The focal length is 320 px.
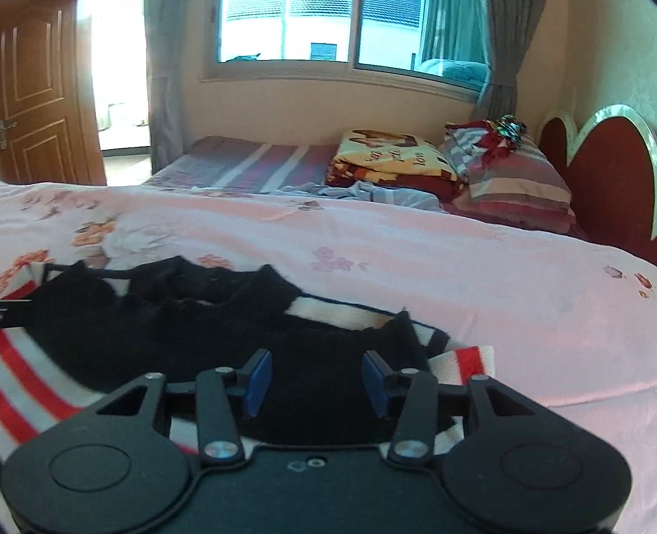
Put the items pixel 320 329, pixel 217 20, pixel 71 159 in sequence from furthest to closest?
pixel 71 159, pixel 217 20, pixel 320 329

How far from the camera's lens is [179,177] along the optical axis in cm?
121.5

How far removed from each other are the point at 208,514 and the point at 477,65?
7.520ft

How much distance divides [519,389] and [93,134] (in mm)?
2886

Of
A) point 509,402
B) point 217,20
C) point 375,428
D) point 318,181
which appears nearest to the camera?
point 509,402

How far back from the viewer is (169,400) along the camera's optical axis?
0.264 ft

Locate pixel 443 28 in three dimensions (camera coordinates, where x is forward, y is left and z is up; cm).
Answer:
(187.6, -89.8, 185.8)

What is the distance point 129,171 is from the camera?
2509mm

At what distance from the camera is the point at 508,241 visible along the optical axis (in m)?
0.365

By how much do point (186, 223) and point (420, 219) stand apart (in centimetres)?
28.2

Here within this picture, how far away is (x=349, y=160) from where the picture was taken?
112.3cm

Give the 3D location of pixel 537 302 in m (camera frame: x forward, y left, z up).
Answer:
(0.273, -0.209, -0.033)

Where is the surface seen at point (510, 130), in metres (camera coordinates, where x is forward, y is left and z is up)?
(1.123, -0.771, 0.586)

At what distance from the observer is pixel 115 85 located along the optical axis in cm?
257.4

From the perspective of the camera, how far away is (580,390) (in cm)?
18.8

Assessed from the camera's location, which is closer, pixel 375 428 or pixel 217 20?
pixel 375 428

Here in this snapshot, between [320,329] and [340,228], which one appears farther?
[340,228]

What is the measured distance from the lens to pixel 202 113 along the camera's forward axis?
166.1cm

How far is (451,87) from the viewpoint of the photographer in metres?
1.467

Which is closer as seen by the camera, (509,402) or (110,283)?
(509,402)

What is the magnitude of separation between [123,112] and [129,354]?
3898 mm

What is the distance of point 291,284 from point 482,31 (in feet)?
5.989

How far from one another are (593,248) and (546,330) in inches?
10.28
